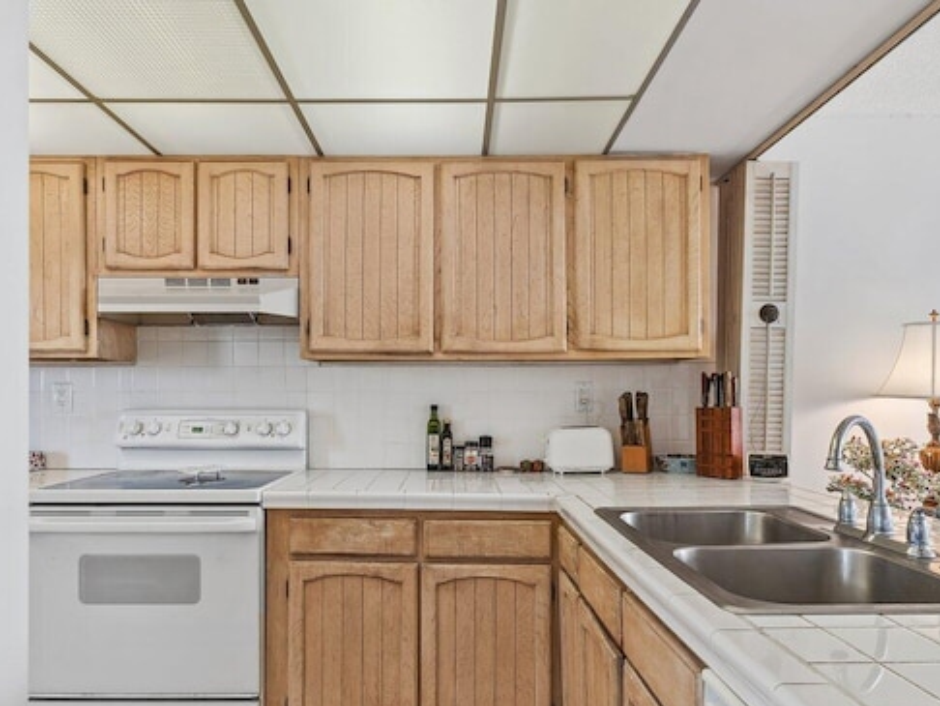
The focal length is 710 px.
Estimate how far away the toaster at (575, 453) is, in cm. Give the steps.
Edges: (545, 450), (614, 450)
True size ≈ 27.2 cm
Size in pixels = 614 - 545 = 69 px
Distance from the camera = focal length * true size / size in pixels = 710 * 27.2 / 69 = 279.9 cm
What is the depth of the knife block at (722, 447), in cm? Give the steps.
Edges: (719, 406), (720, 479)
True size ≈ 27.3 cm
Size in pixels = sqrt((720 - 719)^2 + (479 - 406)^2) = 73 px
Distance from the camera = focal length * true size / size in pixels = 710 * 27.3 / 73 = 265.5 cm
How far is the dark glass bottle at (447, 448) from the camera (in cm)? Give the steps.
Edges: (446, 420), (446, 470)
True size ≈ 20.4 cm
Size in pixels = 470 - 420 = 50 px
Distance from the camera = focal length * true size / size in pixels = 710 * 20.4 / 50 = 289.7 cm
